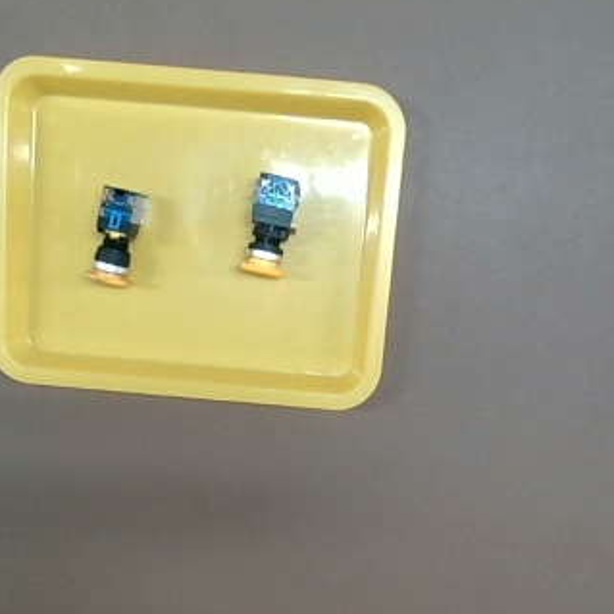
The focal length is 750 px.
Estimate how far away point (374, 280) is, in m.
0.62
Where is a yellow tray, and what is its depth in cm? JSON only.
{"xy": [201, 330], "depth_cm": 65.0}
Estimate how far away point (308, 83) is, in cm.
59.1
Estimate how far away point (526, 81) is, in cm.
60.8
